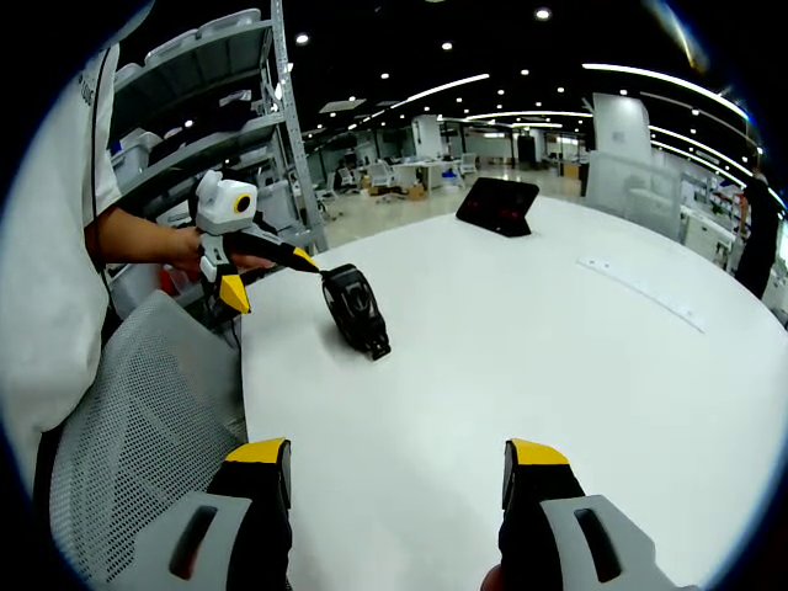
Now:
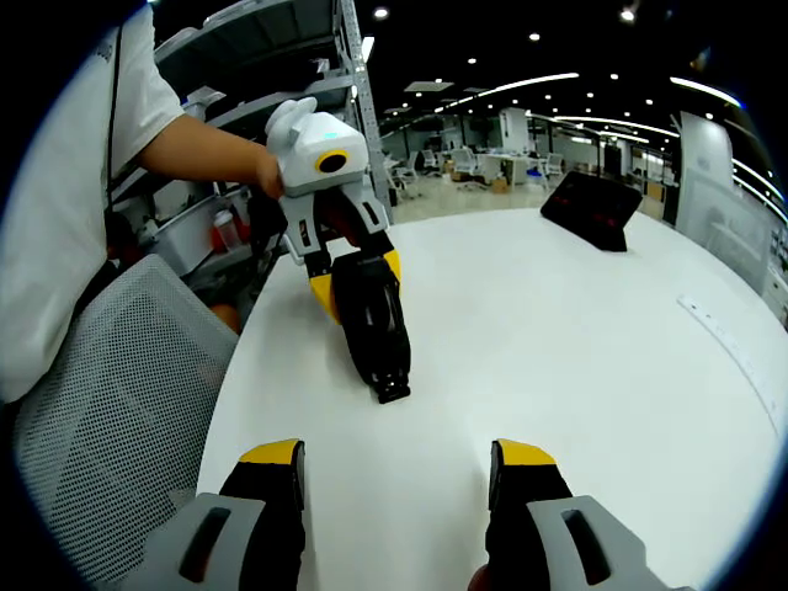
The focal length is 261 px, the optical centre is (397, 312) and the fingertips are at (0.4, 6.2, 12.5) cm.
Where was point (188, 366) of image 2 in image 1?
[203, 381]
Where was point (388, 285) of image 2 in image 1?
[365, 284]
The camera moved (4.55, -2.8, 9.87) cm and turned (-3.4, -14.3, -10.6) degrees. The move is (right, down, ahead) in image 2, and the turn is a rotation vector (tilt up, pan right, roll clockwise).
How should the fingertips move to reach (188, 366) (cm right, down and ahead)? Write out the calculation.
Match in image 1: (203, 381)
Lens distortion: too large to triangulate
Depth ~ 20.0 cm
Right of the camera ~ -21.4 cm
Down from the camera ~ 5.5 cm
Offset = (right, down, depth) - fingertips = (-21.4, 5.5, 20.0) - (0.4, 6.2, 12.5) = (-21.8, -0.7, 7.5) cm
Between the fingers? no
